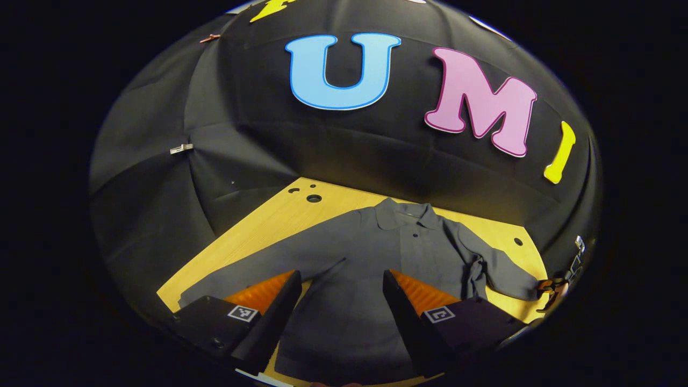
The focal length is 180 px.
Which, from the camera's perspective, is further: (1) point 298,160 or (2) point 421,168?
(1) point 298,160

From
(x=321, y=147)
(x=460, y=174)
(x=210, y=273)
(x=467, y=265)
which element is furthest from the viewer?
(x=321, y=147)

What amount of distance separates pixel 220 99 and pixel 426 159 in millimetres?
845

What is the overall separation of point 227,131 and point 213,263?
0.58 metres

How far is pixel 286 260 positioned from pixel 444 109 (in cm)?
56.4

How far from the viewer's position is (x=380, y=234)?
1.446 ft

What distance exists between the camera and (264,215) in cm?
49.9

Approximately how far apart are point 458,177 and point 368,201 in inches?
12.84

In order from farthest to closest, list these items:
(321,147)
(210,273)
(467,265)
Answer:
(321,147), (467,265), (210,273)

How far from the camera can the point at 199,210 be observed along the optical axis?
0.54m

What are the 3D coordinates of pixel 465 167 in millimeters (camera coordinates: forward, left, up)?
(424, -372, 103)

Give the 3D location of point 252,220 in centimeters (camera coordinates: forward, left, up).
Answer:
(47.1, 28.2, -8.0)

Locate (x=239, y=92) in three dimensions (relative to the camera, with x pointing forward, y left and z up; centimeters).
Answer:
(46.3, 41.1, 47.0)

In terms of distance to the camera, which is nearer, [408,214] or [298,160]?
[408,214]

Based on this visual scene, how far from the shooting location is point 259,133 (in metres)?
0.58

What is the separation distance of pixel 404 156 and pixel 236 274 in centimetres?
56.1

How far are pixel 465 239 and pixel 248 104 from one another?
0.90 metres

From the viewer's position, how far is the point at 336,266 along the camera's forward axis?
0.34m

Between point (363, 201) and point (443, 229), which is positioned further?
point (363, 201)

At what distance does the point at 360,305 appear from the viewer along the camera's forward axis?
262 millimetres

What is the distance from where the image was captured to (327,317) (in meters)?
0.23

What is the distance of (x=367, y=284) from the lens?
1.004 feet

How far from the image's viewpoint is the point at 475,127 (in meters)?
0.32
